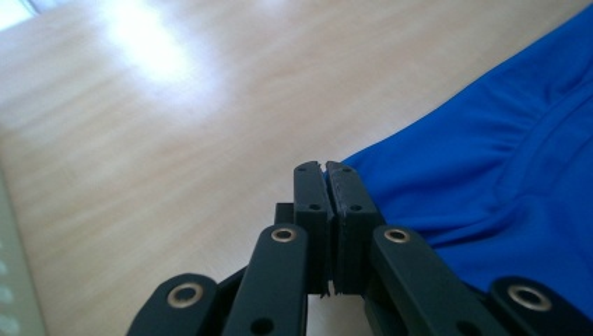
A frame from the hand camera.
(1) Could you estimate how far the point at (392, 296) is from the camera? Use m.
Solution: 0.061 metres.
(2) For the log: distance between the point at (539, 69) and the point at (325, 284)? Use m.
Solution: 0.197 metres.
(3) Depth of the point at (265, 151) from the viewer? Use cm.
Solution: 17.6 centimetres.
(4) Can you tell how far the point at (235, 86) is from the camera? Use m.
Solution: 0.212 metres.
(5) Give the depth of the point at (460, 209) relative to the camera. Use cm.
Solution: 13.1 centimetres.
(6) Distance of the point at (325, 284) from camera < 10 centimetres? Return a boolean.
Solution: True
